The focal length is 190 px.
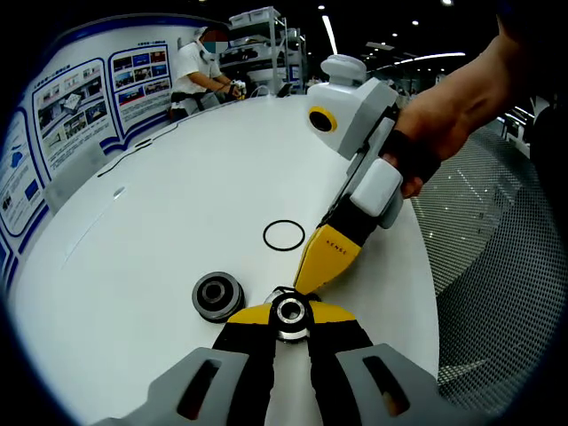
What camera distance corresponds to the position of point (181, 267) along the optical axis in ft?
0.56

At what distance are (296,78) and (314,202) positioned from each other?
3608mm

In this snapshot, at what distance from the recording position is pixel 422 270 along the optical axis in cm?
15.0

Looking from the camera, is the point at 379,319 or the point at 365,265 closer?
the point at 379,319

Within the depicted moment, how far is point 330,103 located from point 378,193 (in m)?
0.08

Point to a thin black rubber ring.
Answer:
(280, 291)

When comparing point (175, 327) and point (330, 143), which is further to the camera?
point (330, 143)

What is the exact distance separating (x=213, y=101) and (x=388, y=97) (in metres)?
1.73

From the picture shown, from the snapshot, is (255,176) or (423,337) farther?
(255,176)

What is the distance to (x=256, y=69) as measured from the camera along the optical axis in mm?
2049

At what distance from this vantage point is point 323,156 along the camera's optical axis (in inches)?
13.49

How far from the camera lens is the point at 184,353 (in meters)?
0.11

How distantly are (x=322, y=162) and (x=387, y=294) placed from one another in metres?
0.25

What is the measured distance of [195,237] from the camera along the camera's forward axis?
20.4cm

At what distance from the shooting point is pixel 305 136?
44.1 centimetres

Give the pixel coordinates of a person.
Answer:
(201, 66)

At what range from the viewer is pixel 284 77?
2260 millimetres

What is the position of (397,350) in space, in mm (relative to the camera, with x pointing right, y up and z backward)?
(85, -103, -100)

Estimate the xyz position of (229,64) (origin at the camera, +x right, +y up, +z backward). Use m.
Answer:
(-0.743, 1.956, -1.715)
